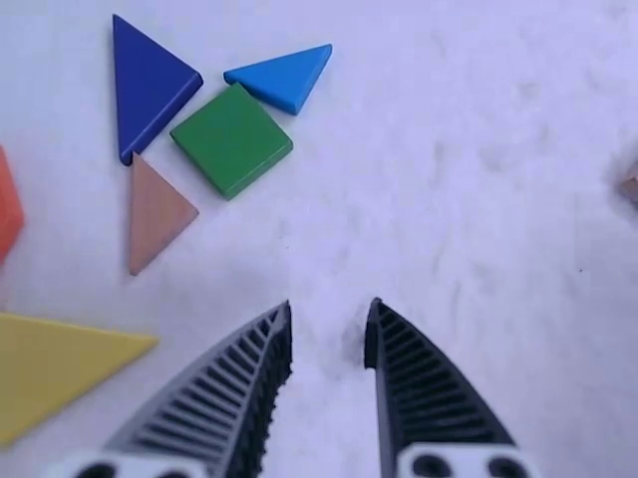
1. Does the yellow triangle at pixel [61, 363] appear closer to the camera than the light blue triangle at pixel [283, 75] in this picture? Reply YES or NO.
YES
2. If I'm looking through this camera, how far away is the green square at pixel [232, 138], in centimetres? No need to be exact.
Depth: 18 cm.
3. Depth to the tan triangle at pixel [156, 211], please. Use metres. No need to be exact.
About 0.18 m.
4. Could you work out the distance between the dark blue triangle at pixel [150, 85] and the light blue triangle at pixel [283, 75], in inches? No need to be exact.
I get 2 in.
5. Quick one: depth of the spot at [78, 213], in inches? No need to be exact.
It's 7 in away.
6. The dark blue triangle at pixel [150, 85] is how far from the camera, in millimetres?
I'd estimate 189 mm.
